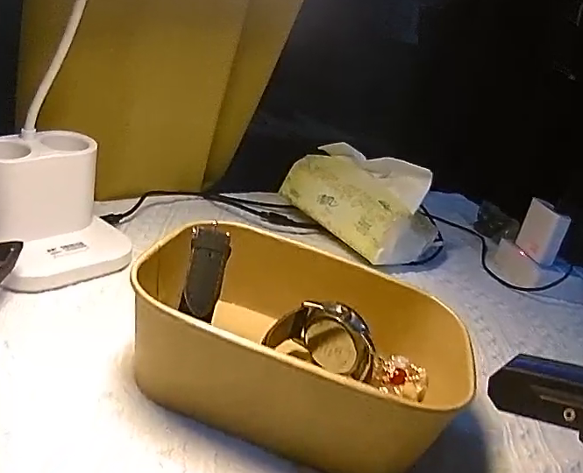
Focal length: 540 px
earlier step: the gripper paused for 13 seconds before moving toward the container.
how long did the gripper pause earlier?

13 seconds

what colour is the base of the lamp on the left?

the lamp base is white.

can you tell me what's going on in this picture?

an open container holding a watch and some beaded jewelry sits on a white-covered table, with a tissue pack, a lamp base and some cables around it.

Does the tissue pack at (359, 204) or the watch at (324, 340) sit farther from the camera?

tissue pack

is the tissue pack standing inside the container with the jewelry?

no, the tissue pack is on the table behind the container.

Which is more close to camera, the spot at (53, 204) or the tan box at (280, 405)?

tan box

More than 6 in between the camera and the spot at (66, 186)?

yes

